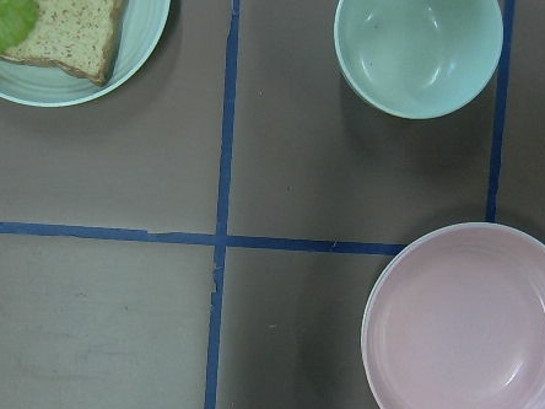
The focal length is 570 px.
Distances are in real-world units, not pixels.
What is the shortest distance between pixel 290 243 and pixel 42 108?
24.6 centimetres

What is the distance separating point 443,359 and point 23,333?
0.374 m

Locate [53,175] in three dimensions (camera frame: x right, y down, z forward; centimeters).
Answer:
(-19.1, -2.6, 49.0)

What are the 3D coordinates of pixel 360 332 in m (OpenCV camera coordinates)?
(0.079, 0.116, 0.514)

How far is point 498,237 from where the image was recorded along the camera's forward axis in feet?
1.643

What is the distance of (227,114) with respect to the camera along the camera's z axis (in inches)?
19.91

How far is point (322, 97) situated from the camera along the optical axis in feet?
1.686

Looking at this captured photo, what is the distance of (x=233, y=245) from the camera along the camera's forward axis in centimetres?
50.5

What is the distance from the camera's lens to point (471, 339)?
0.516 metres

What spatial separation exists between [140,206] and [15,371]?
0.598 feet

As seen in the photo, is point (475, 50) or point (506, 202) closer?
point (475, 50)

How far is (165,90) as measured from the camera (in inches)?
19.72

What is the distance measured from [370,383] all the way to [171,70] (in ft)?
1.051

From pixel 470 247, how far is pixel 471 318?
0.216 ft

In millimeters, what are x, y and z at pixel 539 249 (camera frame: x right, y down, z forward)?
(230, 40, 499)

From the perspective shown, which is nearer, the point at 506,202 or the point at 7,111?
the point at 7,111

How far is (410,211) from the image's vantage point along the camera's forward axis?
52.0 centimetres

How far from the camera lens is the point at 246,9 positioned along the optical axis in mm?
509

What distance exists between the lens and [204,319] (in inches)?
19.71

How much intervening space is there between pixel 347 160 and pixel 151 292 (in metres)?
0.211
